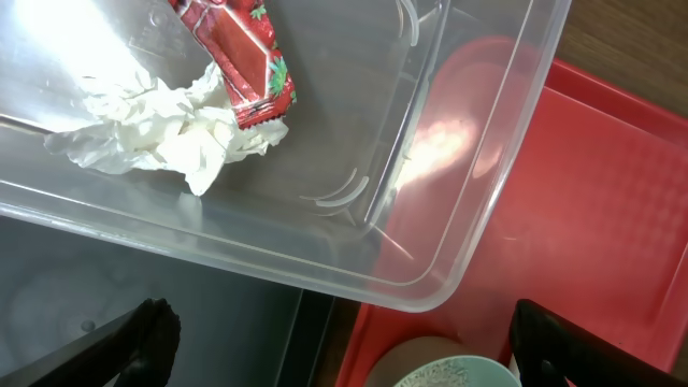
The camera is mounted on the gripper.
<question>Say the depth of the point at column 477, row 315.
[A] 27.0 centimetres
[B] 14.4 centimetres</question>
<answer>A</answer>
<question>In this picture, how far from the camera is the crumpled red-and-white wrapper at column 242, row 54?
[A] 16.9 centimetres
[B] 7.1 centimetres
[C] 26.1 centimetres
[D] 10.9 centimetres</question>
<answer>A</answer>
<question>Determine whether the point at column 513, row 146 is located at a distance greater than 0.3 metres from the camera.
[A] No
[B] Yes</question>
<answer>A</answer>
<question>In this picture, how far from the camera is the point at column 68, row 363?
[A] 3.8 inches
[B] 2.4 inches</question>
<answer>B</answer>
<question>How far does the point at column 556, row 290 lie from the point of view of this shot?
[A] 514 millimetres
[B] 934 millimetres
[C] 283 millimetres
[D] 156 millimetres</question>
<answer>C</answer>
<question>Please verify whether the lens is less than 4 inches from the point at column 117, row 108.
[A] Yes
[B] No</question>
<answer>B</answer>
